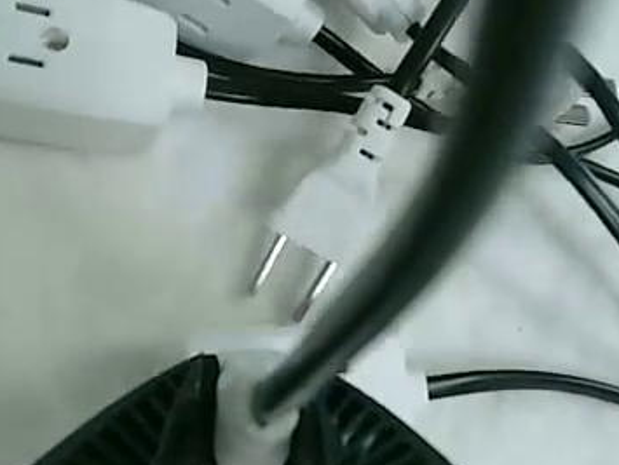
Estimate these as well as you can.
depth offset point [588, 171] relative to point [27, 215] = 1.4 inches
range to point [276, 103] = 7.4 inches
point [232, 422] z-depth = 4.8 inches
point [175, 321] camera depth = 6.6 inches
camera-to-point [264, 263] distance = 7.0 inches
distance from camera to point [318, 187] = 6.7 inches
